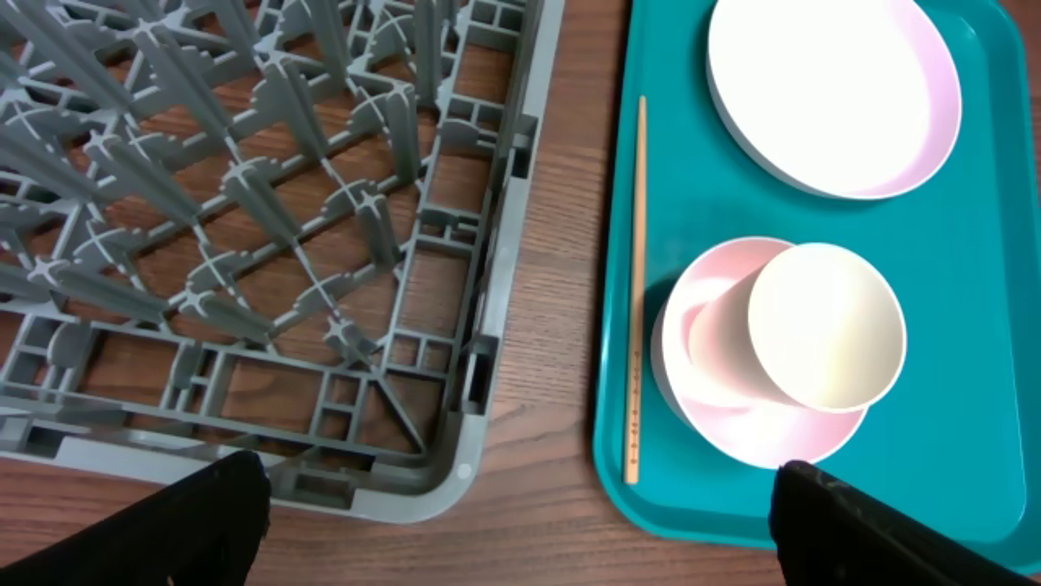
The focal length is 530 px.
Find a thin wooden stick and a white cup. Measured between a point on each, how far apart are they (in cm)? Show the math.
Thin wooden stick: pixel (635, 376), depth ≈ 30.4 cm
White cup: pixel (797, 344), depth ≈ 23.0 cm
Difference across the image ≈ 6.1 cm
Depth difference = 30.4 − 23.0 = 7.4 cm
Total distance = √(difference across the image² + depth difference²) = √(6.1² + 7.4²) = 9.6 cm
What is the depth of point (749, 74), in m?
0.357
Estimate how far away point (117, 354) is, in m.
0.260
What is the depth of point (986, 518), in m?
0.323
